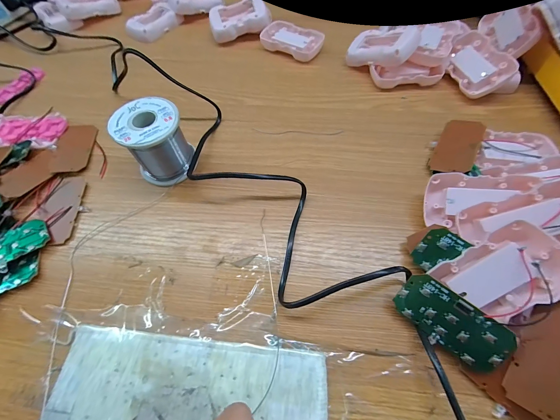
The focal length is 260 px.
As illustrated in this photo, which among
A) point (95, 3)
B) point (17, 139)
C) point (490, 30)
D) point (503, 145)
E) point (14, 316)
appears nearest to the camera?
point (14, 316)

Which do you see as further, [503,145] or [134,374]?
[503,145]

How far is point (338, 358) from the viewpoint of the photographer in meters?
0.200

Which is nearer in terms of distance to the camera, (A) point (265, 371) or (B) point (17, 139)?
(A) point (265, 371)

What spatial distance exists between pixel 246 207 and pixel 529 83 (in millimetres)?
393

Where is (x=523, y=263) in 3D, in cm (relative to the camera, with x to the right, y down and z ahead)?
(16.8, 3.7, 18.1)

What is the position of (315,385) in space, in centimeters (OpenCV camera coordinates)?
(2.6, 12.8, 19.1)

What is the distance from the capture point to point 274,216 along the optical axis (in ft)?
0.857

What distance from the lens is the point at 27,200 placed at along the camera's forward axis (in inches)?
10.76

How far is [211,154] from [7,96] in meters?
0.311

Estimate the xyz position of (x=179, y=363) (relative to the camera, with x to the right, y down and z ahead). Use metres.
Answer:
(-0.076, 0.116, 0.199)

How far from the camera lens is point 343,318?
217 mm

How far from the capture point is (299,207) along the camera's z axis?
263 millimetres

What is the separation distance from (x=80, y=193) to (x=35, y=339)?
139 millimetres

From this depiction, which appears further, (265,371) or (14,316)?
(14,316)

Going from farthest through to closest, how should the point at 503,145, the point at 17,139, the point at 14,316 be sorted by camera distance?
1. the point at 17,139
2. the point at 503,145
3. the point at 14,316

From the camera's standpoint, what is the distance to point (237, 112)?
0.331 m

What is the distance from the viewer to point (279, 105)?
33.8 centimetres

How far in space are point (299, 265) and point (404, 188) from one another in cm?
13.7

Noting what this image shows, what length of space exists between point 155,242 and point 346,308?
0.609ft

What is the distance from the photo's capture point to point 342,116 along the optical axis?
0.322 metres

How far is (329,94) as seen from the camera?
0.343 metres

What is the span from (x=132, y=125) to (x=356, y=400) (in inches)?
11.55
